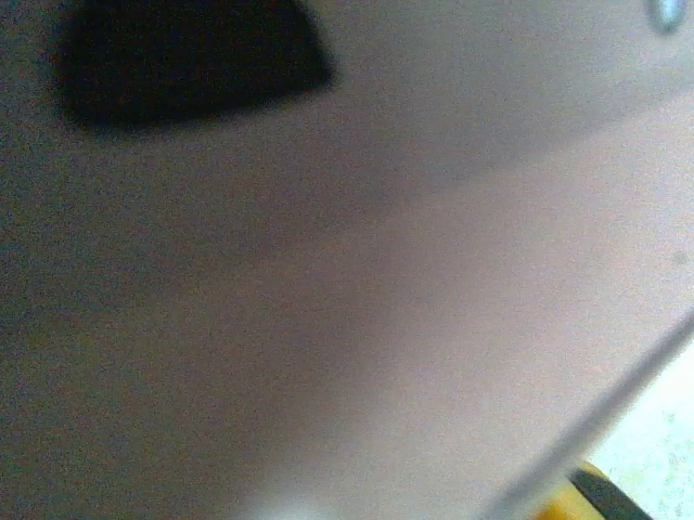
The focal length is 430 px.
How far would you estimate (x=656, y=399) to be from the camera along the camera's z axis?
239mm

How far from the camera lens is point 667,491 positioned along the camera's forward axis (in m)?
0.266

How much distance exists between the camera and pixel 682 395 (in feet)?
0.856
